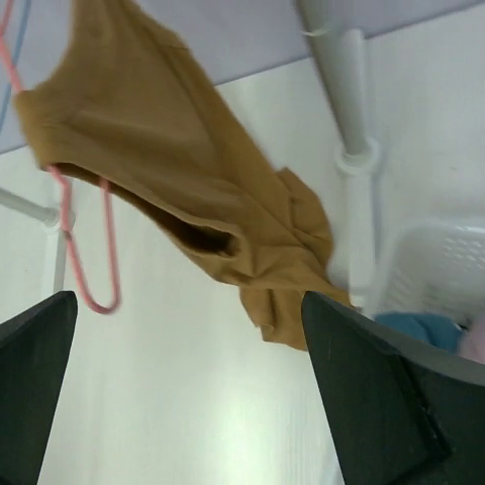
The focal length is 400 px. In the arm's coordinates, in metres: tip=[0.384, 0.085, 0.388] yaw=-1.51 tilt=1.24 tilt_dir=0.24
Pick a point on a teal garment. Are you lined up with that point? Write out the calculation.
Teal garment: at (434, 328)
Going straight down, the gripper lands at: (335, 352)
Offset right in the image ≈ 0.098 m
Offset up in the image ≈ 0.009 m
Image right, in the arm's axes = (cos(yaw), sin(yaw)) = (cos(-1.51), sin(-1.51)) = (0.061, -0.998)
Image up, in the arm's axes = (-sin(yaw), cos(yaw)) = (0.998, 0.061)
Move = offset right × image right + offset up × image up = 0.098 × (0.061, -0.998) + 0.009 × (0.998, 0.061) = (0.015, -0.097) m
Goal = tip + move = (0.384, 0.085) + (0.015, -0.097) = (0.399, -0.012) m
Distance to move = √(0.015² + (-0.097)²) = 0.098 m
Lined up (within 0.02 m)? 0.098 ≥ 0.02, so no
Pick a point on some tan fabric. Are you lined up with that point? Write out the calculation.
Tan fabric: at (129, 113)
Going straight down, the gripper lands at: (335, 352)
Offset right in the image ≈ -0.086 m
Offset up in the image ≈ 0.158 m
Image right, in the arm's axes = (cos(yaw), sin(yaw)) = (cos(-1.51), sin(-1.51)) = (0.061, -0.998)
Image up, in the arm's axes = (-sin(yaw), cos(yaw)) = (0.998, 0.061)
Move = offset right × image right + offset up × image up = -0.086 × (0.061, -0.998) + 0.158 × (0.998, 0.061) = (0.152, 0.095) m
Goal = tip + move = (0.384, 0.085) + (0.152, 0.095) = (0.536, 0.180) m
Distance to move = √(0.152² + 0.095²) = 0.179 m
Lined up (within 0.02 m)? 0.179 ≥ 0.02, so no
